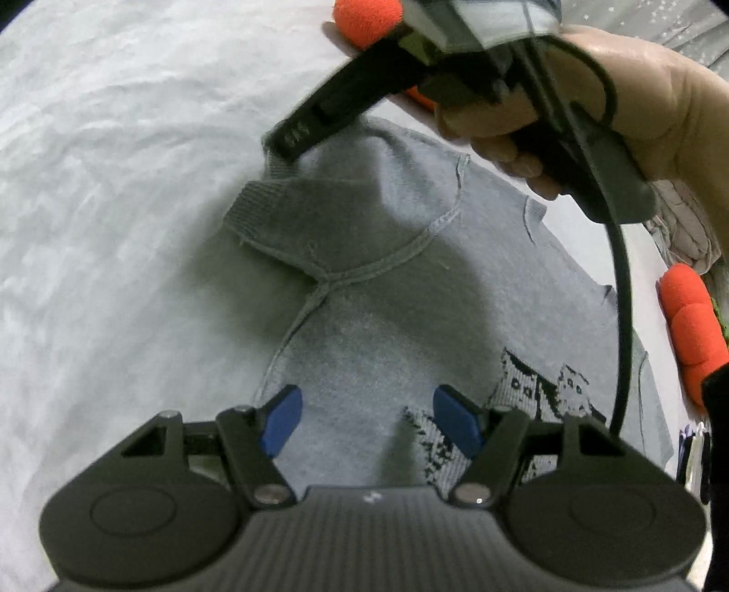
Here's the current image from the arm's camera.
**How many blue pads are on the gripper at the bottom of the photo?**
There are two blue pads on the gripper.

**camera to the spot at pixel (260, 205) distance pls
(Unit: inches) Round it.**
~6 inches

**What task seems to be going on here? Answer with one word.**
Folding

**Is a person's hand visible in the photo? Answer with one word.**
Yes

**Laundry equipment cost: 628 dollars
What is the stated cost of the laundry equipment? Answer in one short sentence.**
The laundry equipment costs 628 dollars.

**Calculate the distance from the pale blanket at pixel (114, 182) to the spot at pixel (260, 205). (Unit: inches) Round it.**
~4 inches

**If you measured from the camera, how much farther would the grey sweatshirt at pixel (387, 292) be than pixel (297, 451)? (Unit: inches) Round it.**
~2 inches

